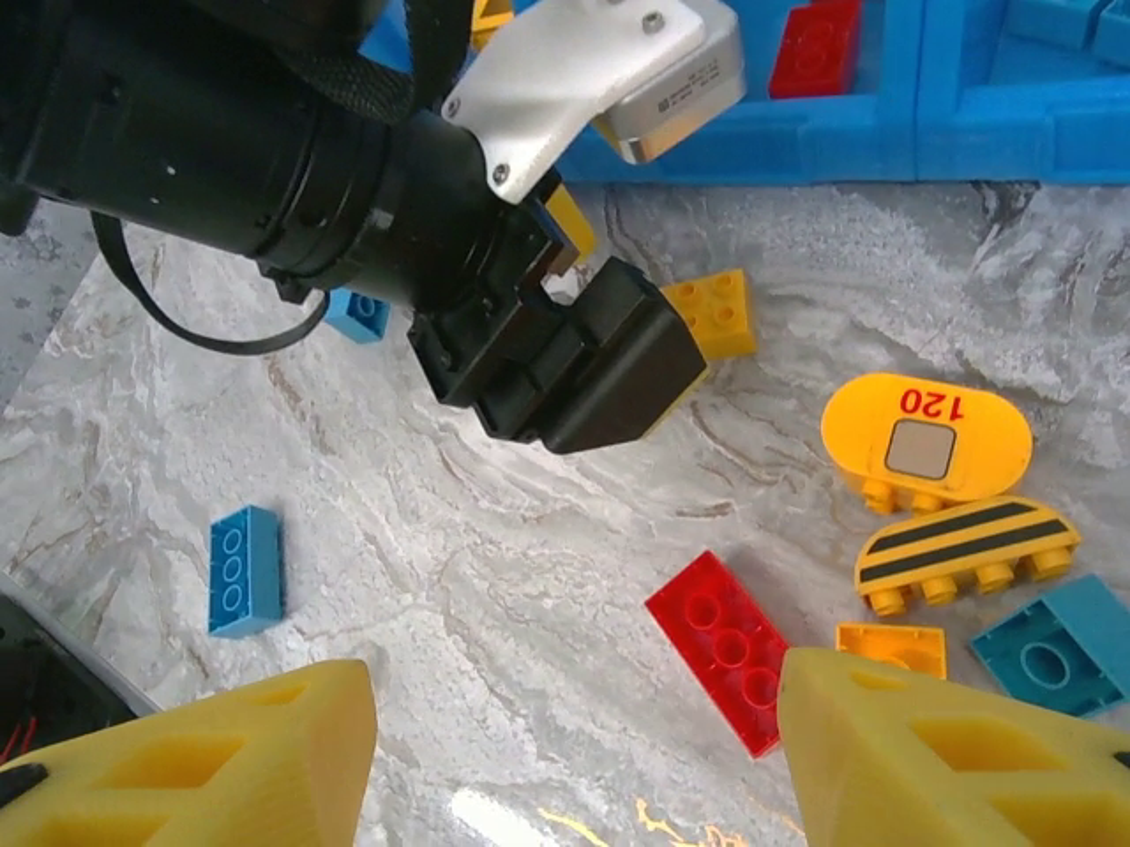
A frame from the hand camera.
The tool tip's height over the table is 179 mm.
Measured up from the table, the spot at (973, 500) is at 31 mm.
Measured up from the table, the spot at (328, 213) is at 176 mm.
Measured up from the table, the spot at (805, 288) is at 0 mm.
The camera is 269 mm above the table.
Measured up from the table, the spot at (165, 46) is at 220 mm.
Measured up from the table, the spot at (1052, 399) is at 0 mm.
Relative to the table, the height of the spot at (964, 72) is 64 mm.
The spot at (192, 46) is 216 mm above the table.
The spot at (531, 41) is 154 mm above the table.
